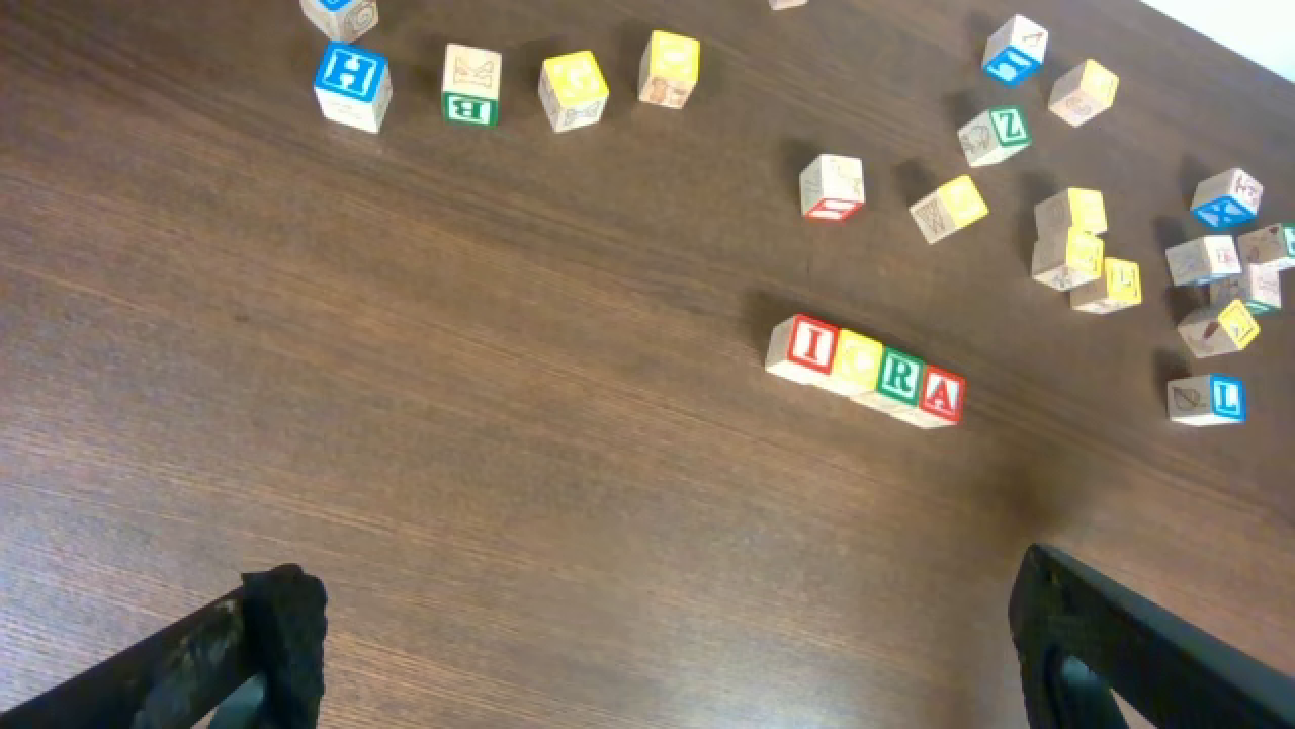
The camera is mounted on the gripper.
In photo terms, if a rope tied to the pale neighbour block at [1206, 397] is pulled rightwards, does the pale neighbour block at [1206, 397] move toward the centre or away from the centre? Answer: away from the centre
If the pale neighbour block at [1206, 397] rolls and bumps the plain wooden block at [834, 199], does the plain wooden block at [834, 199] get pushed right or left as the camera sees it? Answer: left
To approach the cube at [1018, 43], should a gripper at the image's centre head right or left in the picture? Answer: right
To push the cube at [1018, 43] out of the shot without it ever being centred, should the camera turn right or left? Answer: left
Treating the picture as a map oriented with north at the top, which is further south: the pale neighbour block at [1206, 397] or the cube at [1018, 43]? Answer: the pale neighbour block
